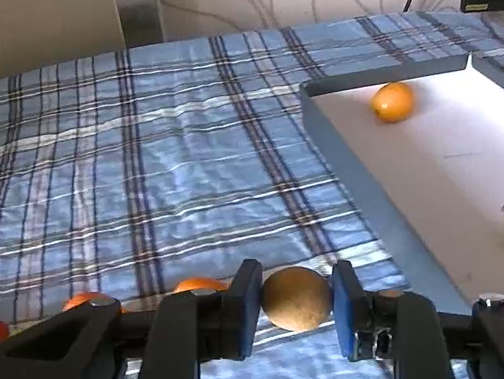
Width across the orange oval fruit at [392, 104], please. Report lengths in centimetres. 3.6cm.
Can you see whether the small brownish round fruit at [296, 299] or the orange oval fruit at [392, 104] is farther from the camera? The orange oval fruit.
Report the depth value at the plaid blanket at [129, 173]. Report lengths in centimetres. 34.6cm.
